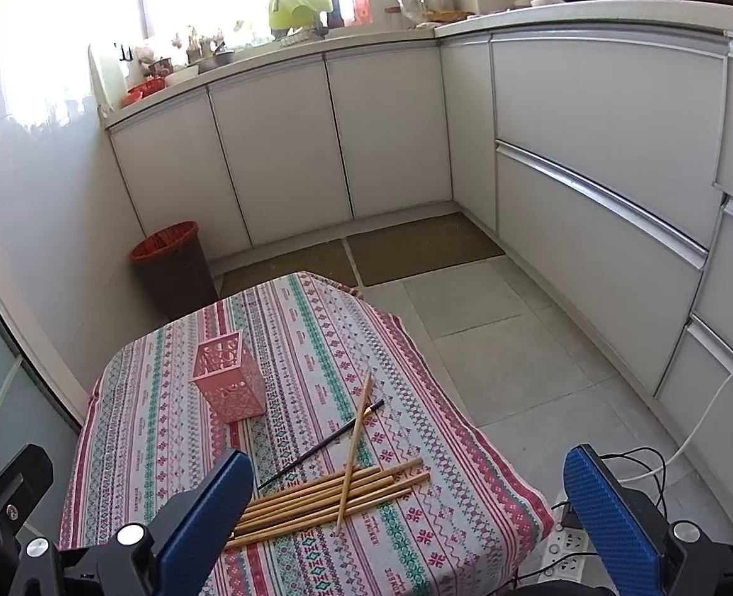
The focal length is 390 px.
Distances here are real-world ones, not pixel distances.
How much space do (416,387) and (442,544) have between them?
0.22 metres

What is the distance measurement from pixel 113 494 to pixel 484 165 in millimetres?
1239

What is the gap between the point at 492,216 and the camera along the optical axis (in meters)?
1.19

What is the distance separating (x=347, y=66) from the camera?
3.799 feet

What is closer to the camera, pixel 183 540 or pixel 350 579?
pixel 183 540

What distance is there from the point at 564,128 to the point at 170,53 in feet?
5.73

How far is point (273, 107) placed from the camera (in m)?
1.19

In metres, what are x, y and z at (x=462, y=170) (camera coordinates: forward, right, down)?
(1.325, 0.336, -0.470)

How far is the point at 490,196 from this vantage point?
1150 millimetres

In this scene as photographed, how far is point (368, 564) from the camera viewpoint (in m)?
0.32

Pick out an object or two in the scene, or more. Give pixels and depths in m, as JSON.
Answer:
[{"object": "chopsticks", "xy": [327, 498], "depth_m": 0.389}, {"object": "holder", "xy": [226, 376], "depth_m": 0.464}]

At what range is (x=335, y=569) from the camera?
320 millimetres

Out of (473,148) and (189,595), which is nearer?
(189,595)

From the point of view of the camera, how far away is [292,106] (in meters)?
1.20

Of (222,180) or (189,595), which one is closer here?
(189,595)

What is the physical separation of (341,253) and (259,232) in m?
0.33

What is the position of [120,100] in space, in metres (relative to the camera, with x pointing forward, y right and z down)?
(1.101, -0.938, -0.766)

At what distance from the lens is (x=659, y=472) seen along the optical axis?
52.2cm
